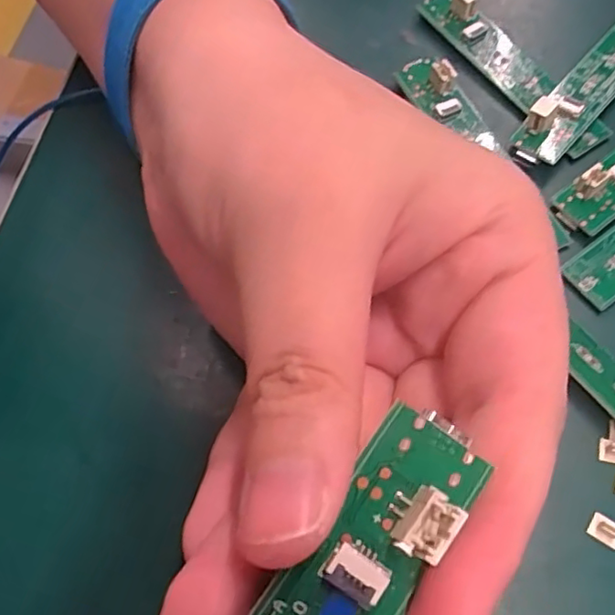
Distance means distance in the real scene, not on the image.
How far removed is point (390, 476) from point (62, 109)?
188 millimetres

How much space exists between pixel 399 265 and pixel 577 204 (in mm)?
106

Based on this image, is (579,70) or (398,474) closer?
(398,474)

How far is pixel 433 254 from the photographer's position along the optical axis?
0.105m

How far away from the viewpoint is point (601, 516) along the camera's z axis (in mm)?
149

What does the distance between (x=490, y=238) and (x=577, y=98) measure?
12.9cm

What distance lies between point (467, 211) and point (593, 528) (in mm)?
96

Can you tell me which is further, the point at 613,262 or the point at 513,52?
the point at 513,52

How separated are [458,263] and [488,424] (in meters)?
0.028

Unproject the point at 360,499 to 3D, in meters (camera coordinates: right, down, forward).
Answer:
(0.007, 0.027, 0.084)

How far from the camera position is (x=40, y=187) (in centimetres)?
21.3

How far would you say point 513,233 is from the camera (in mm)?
100

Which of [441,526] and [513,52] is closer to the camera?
[441,526]

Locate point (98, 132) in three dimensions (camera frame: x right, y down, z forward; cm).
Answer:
(-7.2, -6.0, 21.5)

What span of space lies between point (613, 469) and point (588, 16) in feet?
0.532

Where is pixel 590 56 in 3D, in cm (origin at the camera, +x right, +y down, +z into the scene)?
(9.5, -8.4, 20.7)

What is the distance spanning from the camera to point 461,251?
10.2 centimetres

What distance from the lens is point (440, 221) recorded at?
0.104 metres

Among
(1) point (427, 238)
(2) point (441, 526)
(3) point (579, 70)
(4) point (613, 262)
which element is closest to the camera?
(2) point (441, 526)

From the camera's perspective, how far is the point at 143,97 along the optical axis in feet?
0.469

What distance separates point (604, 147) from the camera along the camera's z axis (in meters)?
0.198

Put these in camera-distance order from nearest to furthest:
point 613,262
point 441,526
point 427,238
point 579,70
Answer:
point 441,526
point 427,238
point 613,262
point 579,70

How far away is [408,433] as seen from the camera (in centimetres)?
8.6
